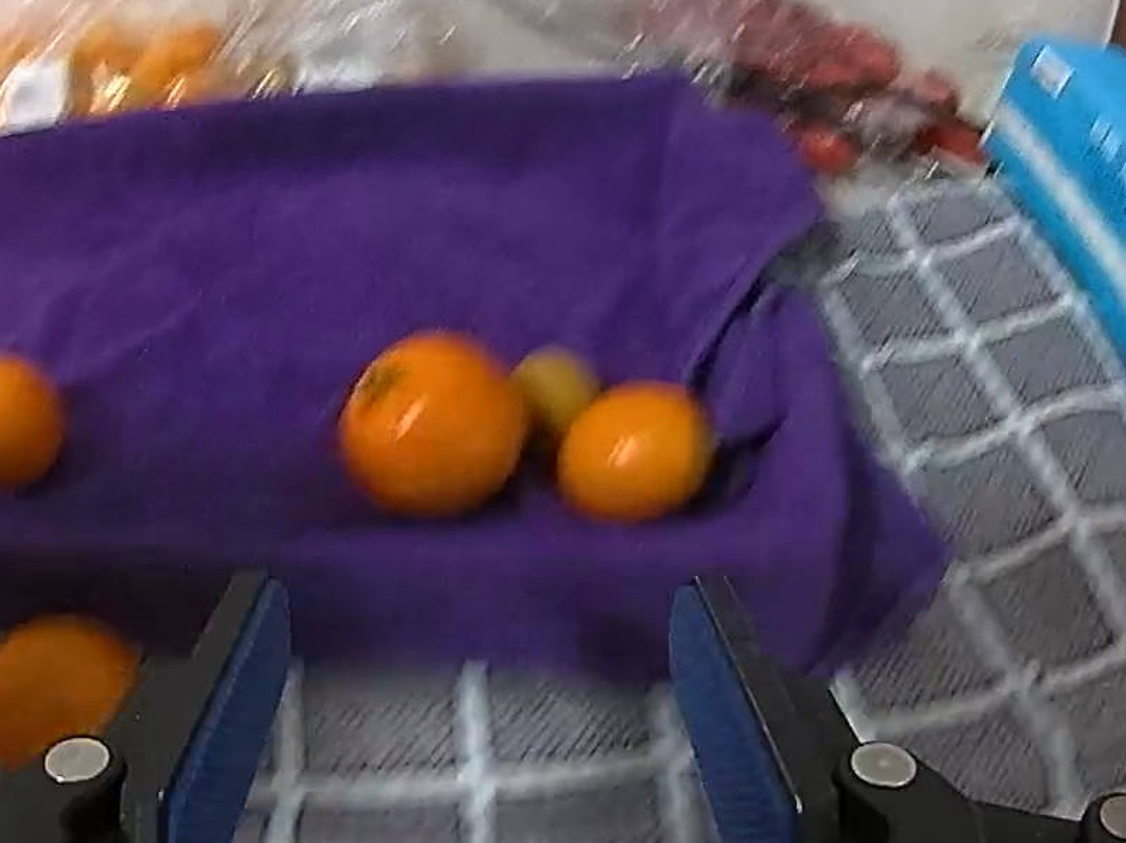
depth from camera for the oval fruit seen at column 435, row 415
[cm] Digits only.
20.0
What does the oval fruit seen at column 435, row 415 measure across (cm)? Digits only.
4.4
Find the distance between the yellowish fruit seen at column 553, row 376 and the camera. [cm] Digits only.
22.6
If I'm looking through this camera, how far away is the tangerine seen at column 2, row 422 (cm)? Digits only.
22.0
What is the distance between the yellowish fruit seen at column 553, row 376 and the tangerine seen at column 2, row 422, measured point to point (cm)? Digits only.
15.4
